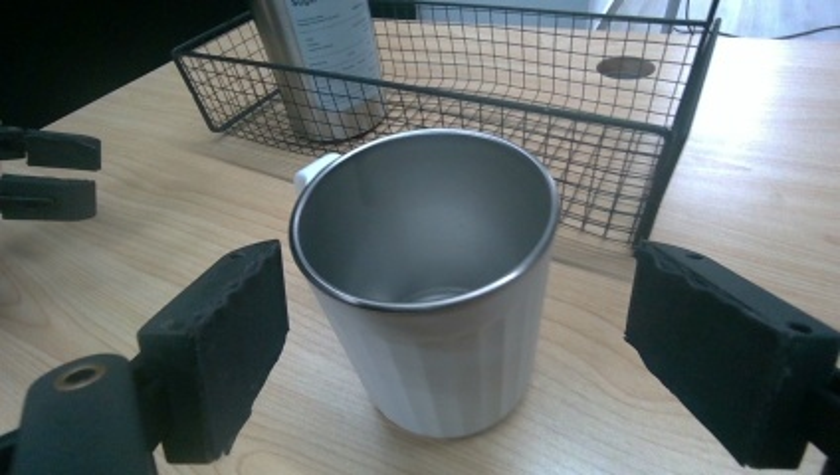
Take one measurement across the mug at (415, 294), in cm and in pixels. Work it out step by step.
Real size ≈ 12.1 cm
Edges: (401, 427), (434, 130)
Size in the image = √((434 - 401)² + (427 - 130)²) = 299 px
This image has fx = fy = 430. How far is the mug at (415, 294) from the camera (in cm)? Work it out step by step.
Depth = focal length · real size / size in the image = 430 · 12.1 / 299 = 17.4 cm
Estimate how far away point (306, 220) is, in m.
0.150
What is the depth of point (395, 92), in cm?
42.1
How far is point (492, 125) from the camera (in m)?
0.354
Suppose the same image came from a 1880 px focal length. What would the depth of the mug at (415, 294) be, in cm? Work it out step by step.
Depth = focal length · real size / size in the image = 1880 · 12.1 / 299 = 76.1 cm
